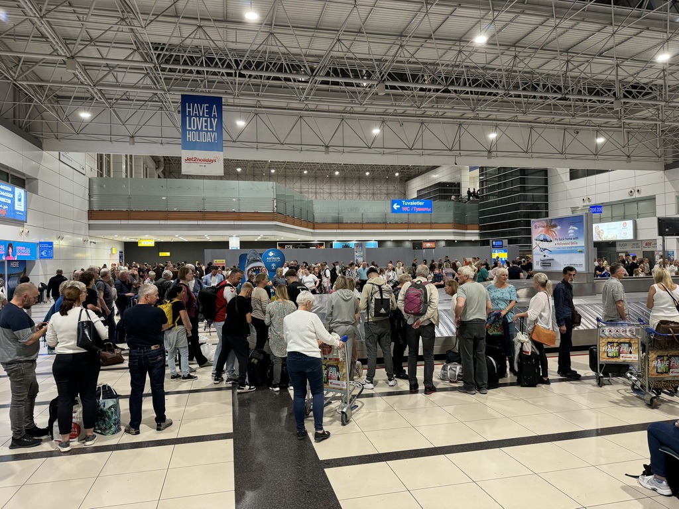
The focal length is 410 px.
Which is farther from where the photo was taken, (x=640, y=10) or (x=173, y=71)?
(x=173, y=71)

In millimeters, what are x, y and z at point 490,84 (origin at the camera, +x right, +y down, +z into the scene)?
(5882, -6631, 15859)

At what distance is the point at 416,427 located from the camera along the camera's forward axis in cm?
455

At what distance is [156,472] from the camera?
363cm

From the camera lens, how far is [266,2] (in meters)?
10.5

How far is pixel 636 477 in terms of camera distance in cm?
328

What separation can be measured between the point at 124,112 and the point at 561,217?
53.3 feet

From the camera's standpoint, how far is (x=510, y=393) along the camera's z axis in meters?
5.69

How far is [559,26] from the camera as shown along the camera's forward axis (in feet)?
37.7

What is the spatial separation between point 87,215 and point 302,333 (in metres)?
21.6

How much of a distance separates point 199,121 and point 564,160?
16599 millimetres

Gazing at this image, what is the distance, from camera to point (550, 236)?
1439 cm

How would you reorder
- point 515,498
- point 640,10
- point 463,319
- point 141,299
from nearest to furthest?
point 515,498 < point 141,299 < point 463,319 < point 640,10

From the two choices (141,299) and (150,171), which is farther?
(150,171)

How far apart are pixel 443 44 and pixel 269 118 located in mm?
7203

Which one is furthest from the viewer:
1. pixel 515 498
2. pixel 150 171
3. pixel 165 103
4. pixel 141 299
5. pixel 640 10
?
pixel 150 171

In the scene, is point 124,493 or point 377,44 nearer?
point 124,493

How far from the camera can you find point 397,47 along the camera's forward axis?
1303cm

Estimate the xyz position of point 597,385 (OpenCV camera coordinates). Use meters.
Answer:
(3.75, 1.91, 5.93)

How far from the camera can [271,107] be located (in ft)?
54.5

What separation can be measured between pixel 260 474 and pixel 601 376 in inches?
198

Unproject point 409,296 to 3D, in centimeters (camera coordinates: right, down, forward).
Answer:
(97, 58, 562)

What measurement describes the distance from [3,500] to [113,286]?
7748mm
